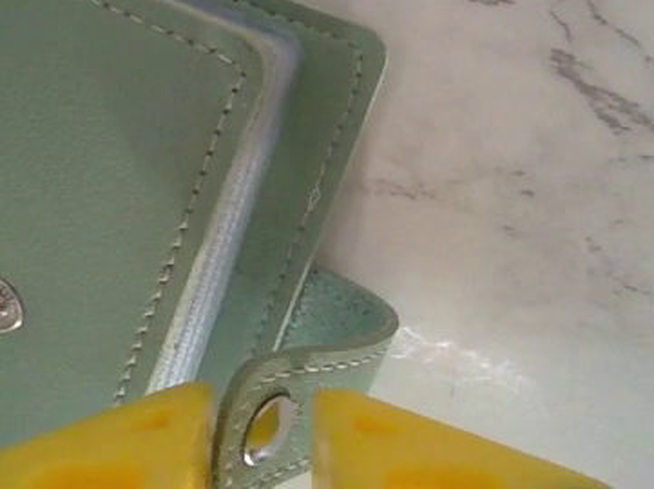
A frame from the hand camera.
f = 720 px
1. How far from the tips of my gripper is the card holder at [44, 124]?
Estimated at 48 mm.
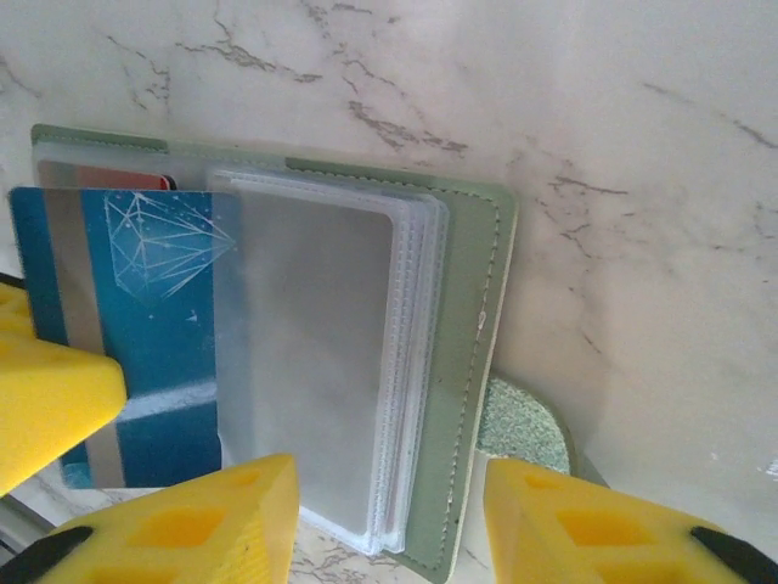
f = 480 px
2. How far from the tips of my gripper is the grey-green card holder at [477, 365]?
Estimated at 33 mm.
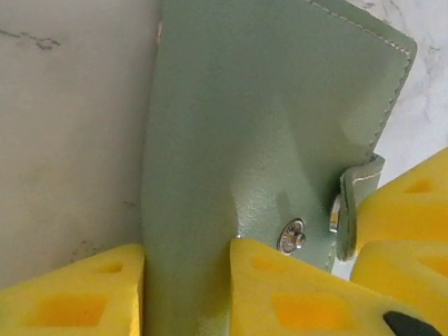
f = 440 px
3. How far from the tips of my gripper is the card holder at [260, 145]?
Estimated at 32 mm.
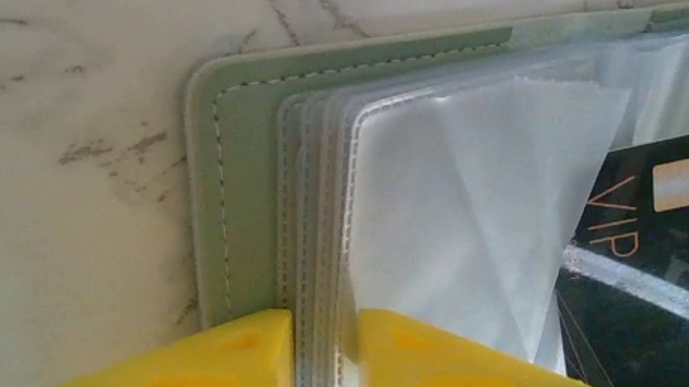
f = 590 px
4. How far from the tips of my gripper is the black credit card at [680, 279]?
Estimated at 86 mm.
